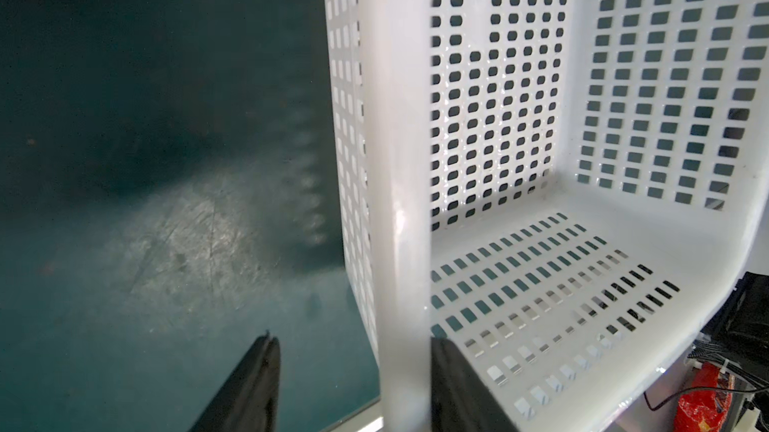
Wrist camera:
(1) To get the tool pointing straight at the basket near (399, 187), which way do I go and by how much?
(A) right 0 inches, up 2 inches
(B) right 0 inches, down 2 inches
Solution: (A)
